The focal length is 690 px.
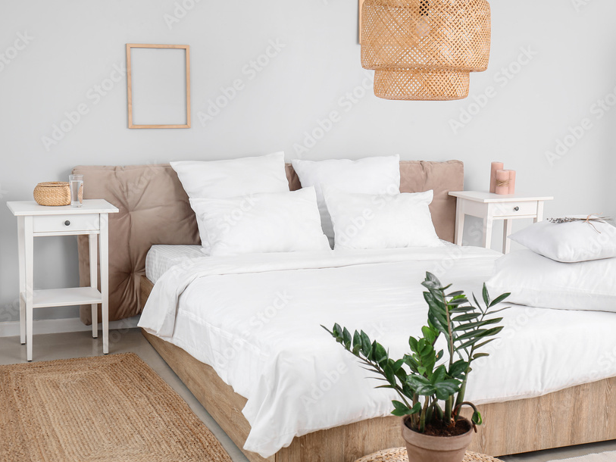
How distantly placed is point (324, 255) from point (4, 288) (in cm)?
173

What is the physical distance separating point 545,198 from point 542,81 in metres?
0.92

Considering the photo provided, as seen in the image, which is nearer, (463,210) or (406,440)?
(406,440)

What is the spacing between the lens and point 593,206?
484 cm

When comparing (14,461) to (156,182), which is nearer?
(14,461)

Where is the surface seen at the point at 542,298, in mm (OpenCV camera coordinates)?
(816, 234, 2434)

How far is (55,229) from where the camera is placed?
3.22m

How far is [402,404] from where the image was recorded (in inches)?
68.2

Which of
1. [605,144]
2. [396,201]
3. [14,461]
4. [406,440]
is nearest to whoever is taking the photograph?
[406,440]

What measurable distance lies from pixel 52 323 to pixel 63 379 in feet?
2.56

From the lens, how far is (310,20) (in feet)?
13.2

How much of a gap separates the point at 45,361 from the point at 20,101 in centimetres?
134

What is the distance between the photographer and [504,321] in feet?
7.56

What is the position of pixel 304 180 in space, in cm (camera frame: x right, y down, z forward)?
(-2, -28, 388)

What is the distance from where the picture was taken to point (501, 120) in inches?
178

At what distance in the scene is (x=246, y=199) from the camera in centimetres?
344

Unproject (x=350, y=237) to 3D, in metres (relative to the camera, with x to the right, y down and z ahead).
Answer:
(0.21, 0.03, 3.50)

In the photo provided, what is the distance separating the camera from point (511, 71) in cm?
449

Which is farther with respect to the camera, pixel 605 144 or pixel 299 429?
pixel 605 144

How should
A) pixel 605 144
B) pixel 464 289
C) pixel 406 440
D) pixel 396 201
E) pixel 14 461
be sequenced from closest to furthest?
pixel 406 440 < pixel 14 461 < pixel 464 289 < pixel 396 201 < pixel 605 144

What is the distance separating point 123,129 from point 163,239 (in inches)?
25.2

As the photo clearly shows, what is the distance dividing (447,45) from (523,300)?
0.92m

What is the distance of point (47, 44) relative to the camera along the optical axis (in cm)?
354
